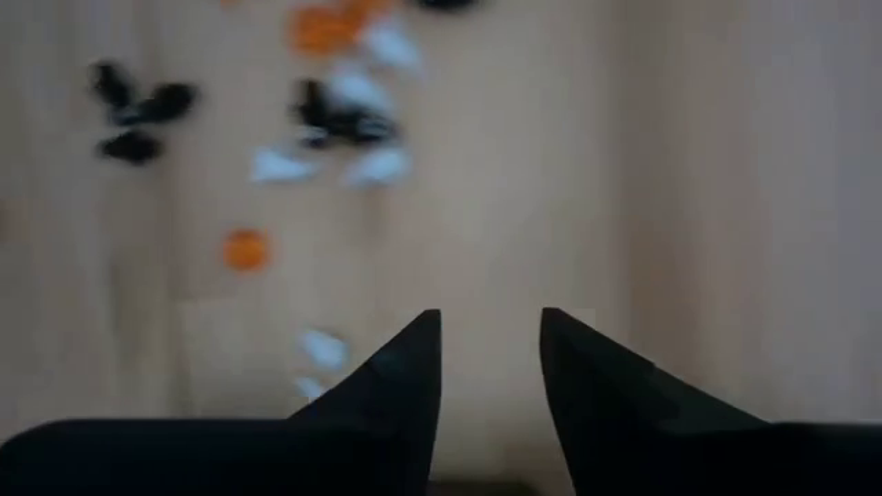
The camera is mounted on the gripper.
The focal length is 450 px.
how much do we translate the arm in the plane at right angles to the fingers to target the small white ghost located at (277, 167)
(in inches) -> The move is 3.8 inches left and 0.5 inches up.
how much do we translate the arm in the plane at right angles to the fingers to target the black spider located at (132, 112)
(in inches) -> The move is 7.5 inches left and 1.6 inches up.
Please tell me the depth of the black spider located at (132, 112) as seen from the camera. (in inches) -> Its depth is about 10.1 inches.
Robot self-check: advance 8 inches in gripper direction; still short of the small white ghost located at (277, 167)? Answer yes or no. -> No
